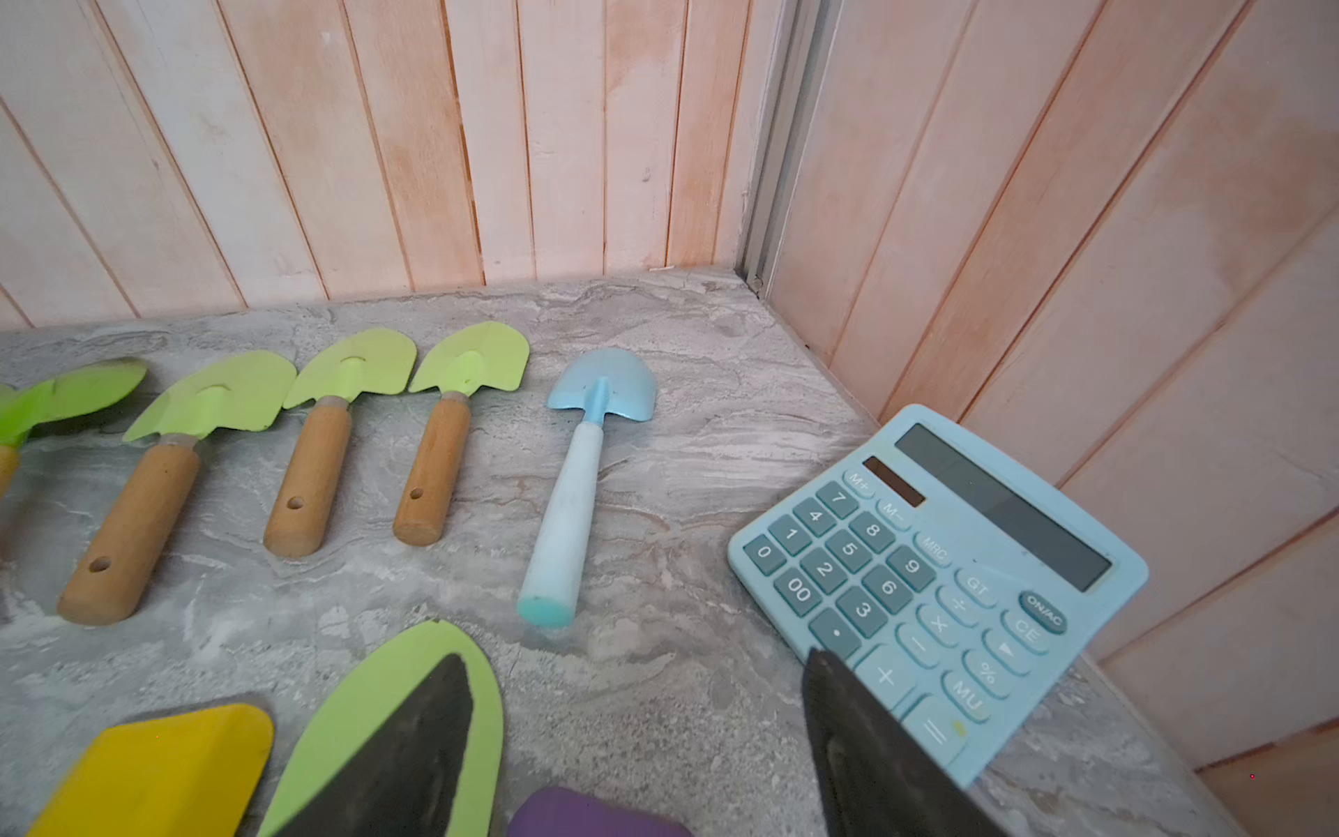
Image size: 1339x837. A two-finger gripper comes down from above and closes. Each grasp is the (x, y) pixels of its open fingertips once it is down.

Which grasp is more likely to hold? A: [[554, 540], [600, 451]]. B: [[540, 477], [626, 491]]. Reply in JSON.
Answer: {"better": "B", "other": "too_narrow"}

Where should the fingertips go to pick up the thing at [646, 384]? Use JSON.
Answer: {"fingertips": [[557, 452], [621, 461]]}

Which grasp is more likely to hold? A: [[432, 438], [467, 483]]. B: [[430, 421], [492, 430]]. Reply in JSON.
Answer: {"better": "B", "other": "too_narrow"}

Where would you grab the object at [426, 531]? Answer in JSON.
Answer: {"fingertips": [[405, 469], [484, 471]]}

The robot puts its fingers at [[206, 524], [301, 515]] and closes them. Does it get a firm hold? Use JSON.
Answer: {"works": false, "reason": "finger_hits_object"}

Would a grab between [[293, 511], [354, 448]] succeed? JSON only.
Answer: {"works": false, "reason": "too_narrow"}

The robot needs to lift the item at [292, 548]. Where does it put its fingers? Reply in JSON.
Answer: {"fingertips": [[273, 483], [373, 483]]}

